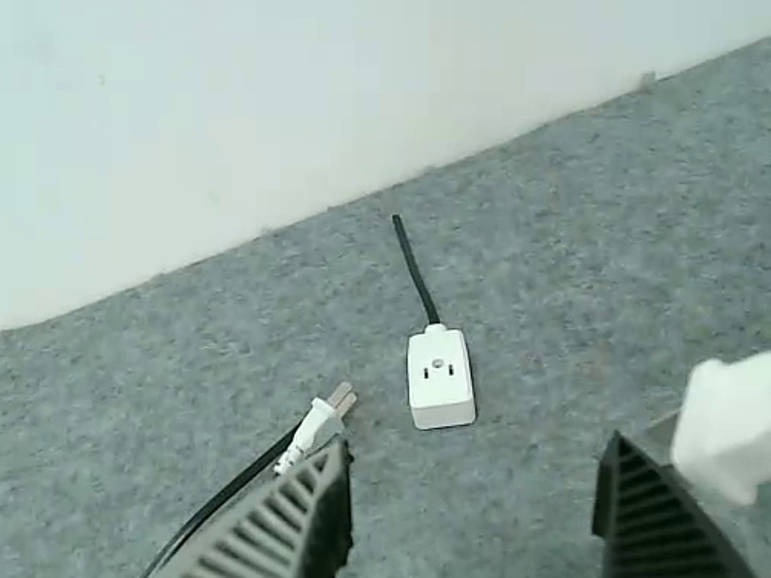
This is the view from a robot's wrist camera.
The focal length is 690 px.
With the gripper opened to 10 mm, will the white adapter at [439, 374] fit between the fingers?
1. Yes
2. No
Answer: 2
